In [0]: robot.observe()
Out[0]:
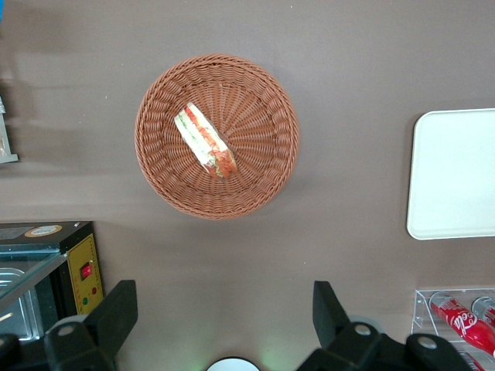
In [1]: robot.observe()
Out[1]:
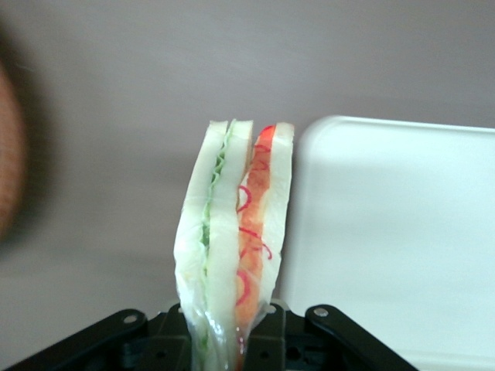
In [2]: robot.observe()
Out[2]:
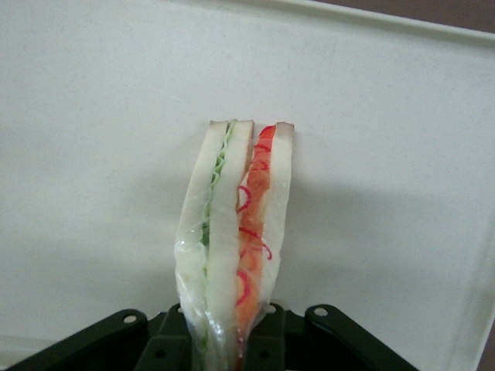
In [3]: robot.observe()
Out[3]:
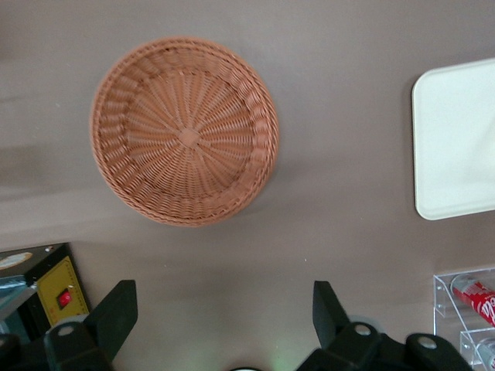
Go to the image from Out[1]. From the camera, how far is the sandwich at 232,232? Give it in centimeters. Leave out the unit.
11.4
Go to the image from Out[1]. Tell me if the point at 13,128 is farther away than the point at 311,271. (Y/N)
N
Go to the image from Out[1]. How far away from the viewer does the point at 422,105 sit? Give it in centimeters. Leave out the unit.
26.9
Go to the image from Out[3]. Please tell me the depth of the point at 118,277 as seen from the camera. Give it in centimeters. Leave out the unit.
59.5
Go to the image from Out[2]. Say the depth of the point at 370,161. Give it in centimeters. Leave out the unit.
19.3
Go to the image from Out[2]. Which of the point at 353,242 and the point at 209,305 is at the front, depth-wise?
point at 209,305
